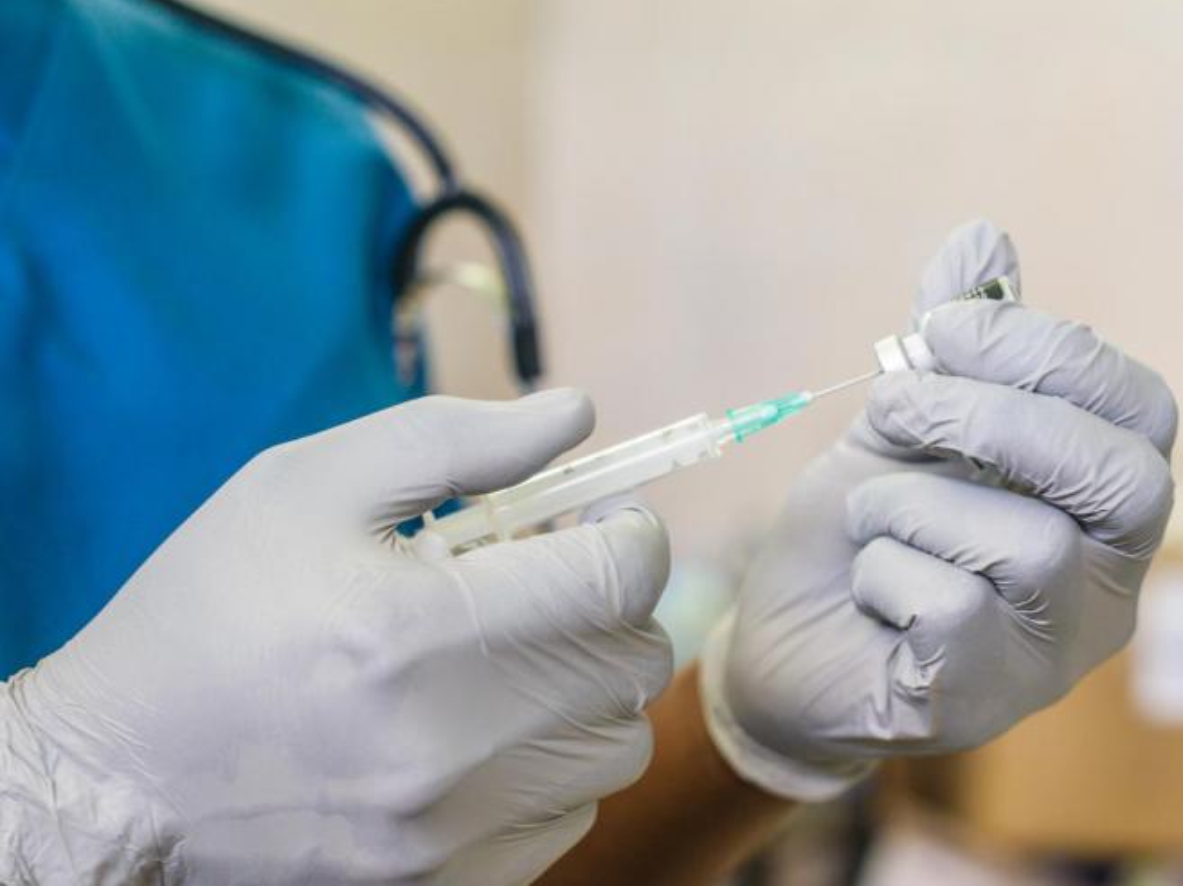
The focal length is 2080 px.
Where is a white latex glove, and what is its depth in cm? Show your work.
Position in the image: (949, 548)
Opposite edges: (760, 786), (1101, 343)
Apparent size = √((1101 - 760)² + (786 - 343)²) = 559 px
True size ≈ 13.0 cm
Distance from the camera = focal length × true size / apparent size = 2080 × 13.0 / 559 = 48.4 cm
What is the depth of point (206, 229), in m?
0.572
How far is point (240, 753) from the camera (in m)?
0.420
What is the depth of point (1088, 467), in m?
0.461
